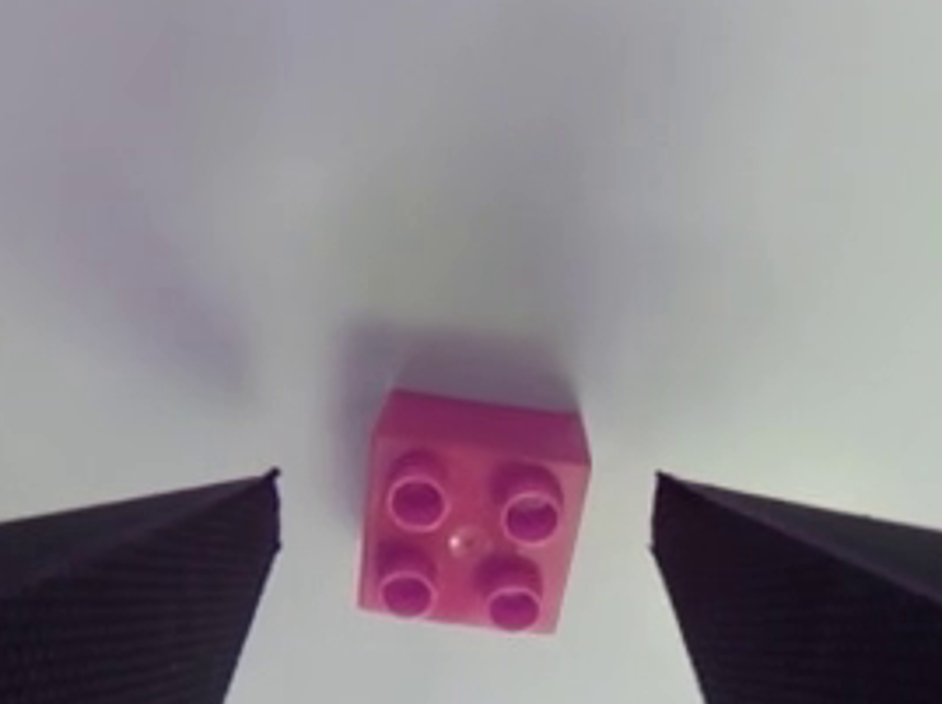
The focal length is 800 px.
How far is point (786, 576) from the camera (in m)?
0.073
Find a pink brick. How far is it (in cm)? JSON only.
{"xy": [481, 467], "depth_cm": 11.3}
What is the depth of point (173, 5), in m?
0.118
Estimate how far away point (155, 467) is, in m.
0.136
